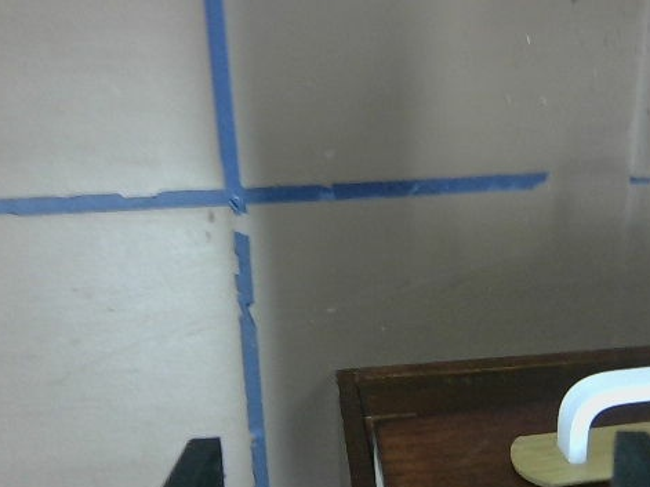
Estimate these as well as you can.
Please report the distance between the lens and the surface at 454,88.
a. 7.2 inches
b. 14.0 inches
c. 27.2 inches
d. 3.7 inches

b.

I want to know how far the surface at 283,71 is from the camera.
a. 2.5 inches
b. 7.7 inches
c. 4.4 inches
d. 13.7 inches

d.

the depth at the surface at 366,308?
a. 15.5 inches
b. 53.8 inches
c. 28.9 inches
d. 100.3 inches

a.

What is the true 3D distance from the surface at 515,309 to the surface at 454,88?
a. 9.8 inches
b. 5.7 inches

b.

